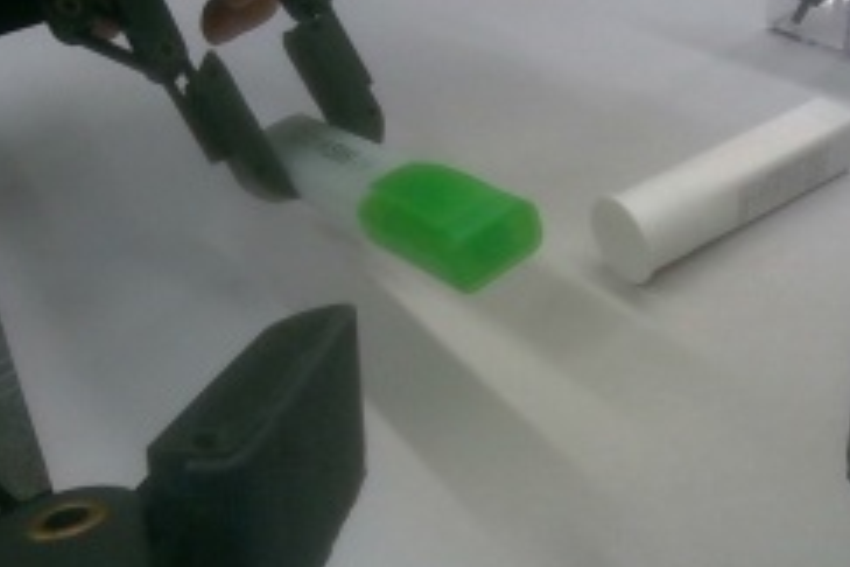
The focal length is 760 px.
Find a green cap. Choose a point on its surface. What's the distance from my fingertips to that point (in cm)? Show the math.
Where the fingertips would meet: at (597, 345), depth ≈ 11.2 cm
Green cap: at (459, 225), depth ≈ 16.2 cm
Ahead = object depth - fingertip depth = 16.2 - 11.2 = 5.0 cm
Right of the fingertips ≈ -2.5 cm
Down from the fingertips ≈ -2.3 cm
Straight-line distance = √(ahead² + right² + down²) = √(5.0² + (-2.5)² + (-2.3)²) = 6.0 cm
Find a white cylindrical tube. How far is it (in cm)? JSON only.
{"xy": [655, 222], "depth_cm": 20.6}
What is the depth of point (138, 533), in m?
0.062
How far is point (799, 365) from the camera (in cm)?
19.2
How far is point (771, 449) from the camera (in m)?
0.175
